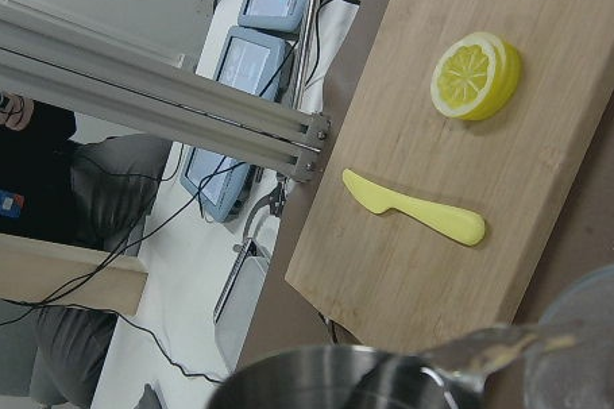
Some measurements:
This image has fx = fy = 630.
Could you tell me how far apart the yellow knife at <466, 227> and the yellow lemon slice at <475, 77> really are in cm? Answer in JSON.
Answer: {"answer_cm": 10.2}
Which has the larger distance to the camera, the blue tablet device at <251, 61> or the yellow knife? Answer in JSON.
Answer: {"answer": "blue tablet device"}
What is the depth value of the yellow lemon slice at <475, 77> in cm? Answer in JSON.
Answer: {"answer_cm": 42.6}
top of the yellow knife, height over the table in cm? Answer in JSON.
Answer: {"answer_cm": 2.5}
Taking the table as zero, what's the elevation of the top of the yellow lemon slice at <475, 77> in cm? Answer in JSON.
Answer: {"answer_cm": 3.7}
